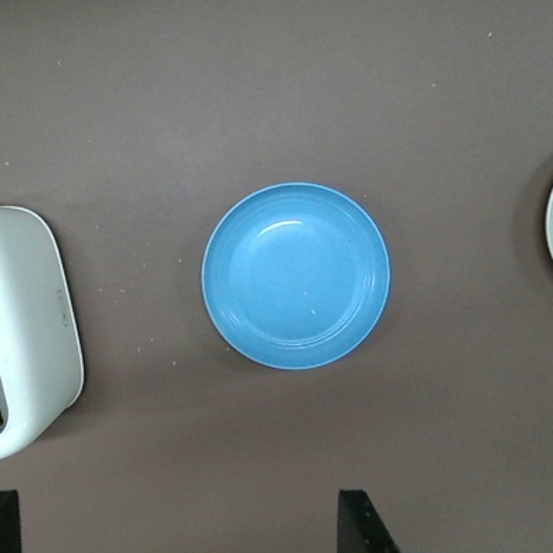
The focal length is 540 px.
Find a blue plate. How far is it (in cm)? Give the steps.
Pixel: (296, 273)
Edge pixels: (202, 275), (389, 275)
Apparent span = 389 - 202 = 187 px
Real span ≈ 19.9 cm
Distance = focal length · real span / apparent span = 540 · 19.9 / 187 = 57.5 cm
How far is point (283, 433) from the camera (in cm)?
62.1
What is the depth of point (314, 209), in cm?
57.6
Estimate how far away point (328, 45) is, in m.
0.563
